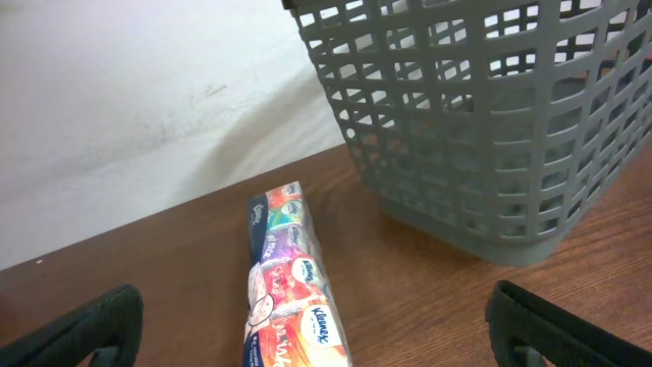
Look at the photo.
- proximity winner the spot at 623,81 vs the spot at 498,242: The spot at 623,81.
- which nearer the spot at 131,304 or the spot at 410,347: The spot at 131,304.
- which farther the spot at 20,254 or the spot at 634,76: The spot at 20,254.
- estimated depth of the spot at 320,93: 593 mm.
